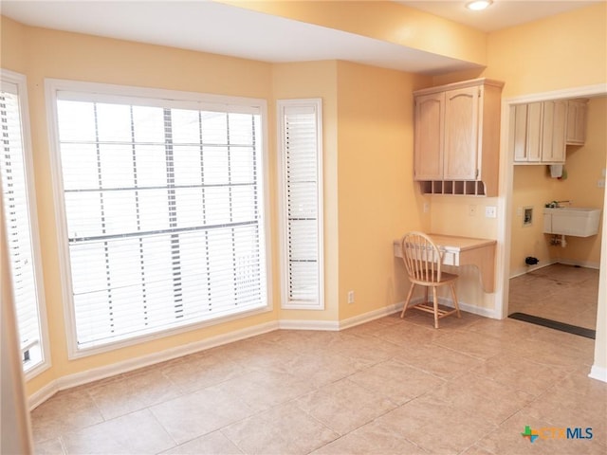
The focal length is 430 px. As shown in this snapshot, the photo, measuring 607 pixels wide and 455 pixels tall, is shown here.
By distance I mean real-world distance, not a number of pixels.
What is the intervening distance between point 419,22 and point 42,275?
11.2ft

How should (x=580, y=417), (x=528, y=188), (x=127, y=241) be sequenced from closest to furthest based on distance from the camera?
(x=580, y=417)
(x=127, y=241)
(x=528, y=188)

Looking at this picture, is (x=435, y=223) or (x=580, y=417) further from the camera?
(x=435, y=223)

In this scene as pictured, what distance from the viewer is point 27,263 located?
2.78 meters

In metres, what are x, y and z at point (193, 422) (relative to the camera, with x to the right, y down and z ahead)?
(-0.67, 1.19, 2.60)

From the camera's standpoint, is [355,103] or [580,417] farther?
[355,103]

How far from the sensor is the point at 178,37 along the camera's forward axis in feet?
9.96

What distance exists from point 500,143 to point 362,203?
1424mm

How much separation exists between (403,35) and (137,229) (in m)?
2.57

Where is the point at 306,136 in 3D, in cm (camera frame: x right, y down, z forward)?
(3, -83, 390)

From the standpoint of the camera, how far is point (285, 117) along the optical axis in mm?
3881

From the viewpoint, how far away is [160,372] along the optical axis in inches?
128

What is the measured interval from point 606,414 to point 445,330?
1.54m

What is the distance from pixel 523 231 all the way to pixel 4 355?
6.46 m

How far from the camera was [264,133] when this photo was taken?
3822 mm

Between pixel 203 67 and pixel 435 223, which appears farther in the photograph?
pixel 435 223

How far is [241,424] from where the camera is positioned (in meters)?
2.57

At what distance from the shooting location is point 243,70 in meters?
3.67

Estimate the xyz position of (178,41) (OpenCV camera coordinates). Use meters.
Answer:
(-0.91, -1.36, 3.13)

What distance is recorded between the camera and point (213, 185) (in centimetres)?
363

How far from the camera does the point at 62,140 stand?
290 centimetres

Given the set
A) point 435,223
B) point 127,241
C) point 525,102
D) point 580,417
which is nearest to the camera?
point 580,417

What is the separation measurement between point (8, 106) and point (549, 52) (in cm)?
415
